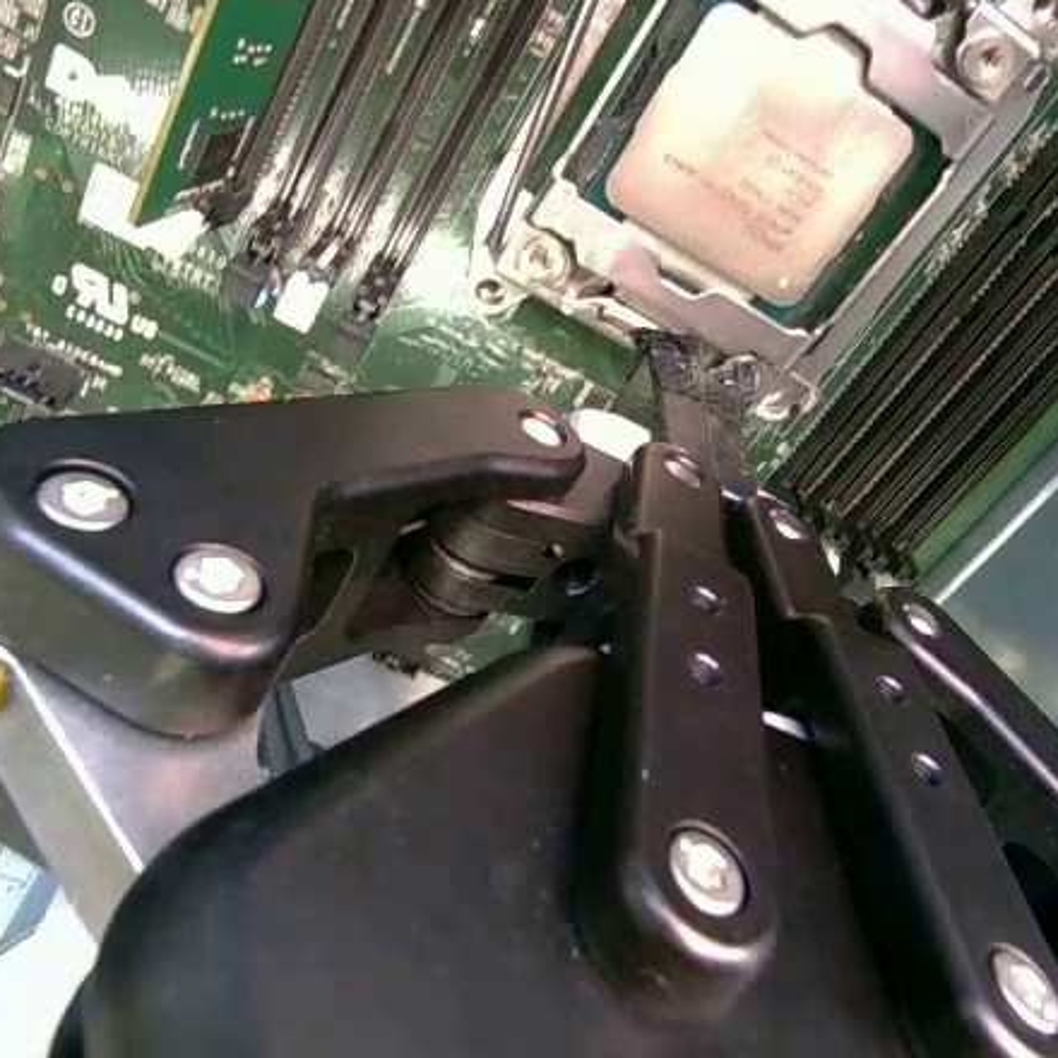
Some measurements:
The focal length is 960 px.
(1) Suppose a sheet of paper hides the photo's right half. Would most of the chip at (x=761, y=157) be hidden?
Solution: Yes
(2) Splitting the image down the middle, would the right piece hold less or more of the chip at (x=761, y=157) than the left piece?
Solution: More
